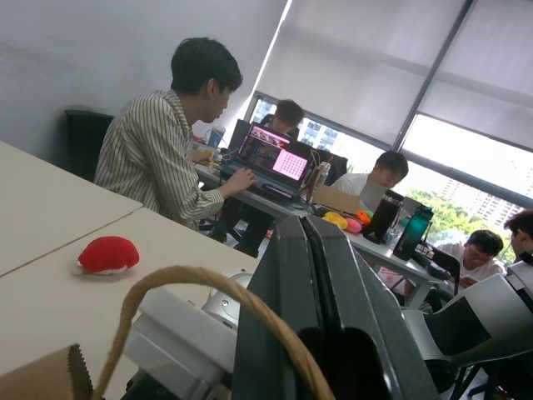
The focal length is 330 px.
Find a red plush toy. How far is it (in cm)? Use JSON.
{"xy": [110, 254], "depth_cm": 44.2}
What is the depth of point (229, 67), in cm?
98.4
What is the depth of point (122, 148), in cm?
92.5
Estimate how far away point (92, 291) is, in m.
0.41
